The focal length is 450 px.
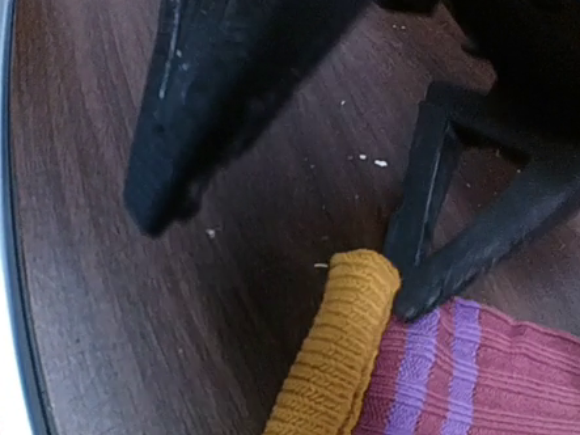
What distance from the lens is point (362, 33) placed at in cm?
21.2

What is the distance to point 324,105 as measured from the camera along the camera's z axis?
6.81 inches

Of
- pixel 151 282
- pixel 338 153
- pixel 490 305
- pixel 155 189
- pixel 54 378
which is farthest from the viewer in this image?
pixel 338 153

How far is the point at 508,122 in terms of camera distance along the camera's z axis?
0.11m

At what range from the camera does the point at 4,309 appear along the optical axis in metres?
0.10

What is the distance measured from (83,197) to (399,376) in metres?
0.11

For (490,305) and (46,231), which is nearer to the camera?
(46,231)

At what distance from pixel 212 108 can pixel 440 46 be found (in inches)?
8.14

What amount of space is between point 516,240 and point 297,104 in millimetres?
100

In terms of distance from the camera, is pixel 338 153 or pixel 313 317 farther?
pixel 338 153

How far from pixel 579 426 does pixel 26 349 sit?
17.3cm

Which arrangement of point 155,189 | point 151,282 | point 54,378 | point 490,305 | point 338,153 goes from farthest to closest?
1. point 338,153
2. point 490,305
3. point 151,282
4. point 54,378
5. point 155,189

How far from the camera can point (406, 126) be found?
17.8 cm

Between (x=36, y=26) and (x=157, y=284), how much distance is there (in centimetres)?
14.2

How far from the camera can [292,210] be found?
0.14m

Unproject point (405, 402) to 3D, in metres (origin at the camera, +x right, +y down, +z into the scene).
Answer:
(0.031, 0.049, 0.109)

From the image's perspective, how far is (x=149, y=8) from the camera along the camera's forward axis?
188 millimetres

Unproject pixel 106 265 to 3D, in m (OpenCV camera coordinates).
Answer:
(-0.051, 0.013, 0.117)

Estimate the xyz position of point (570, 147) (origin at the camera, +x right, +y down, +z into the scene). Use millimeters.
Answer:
(71, -19, 97)

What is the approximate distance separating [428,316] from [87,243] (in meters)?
0.10

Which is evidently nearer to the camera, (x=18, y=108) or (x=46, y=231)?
(x=46, y=231)

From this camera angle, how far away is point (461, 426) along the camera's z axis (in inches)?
4.34

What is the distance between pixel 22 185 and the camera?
0.406 ft
